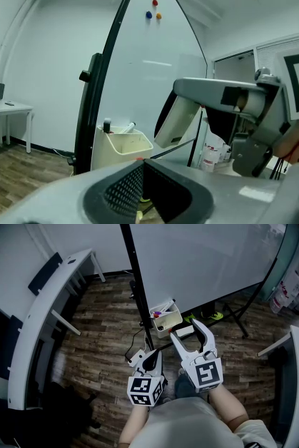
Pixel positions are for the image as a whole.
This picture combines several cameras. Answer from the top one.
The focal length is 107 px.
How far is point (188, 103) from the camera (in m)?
0.139
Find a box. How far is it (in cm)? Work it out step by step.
Position in the image: (123, 140)
Opposite edges: (92, 148), (152, 150)
Span in pixels = sqrt((152 - 92)^2 + (150 - 148)^2) = 60 px
Real span: about 14.2 cm
Distance = focal length * real span / span in pixels = 107 * 14.2 / 60 = 25.3 cm
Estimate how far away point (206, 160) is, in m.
1.962
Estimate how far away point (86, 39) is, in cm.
150.7
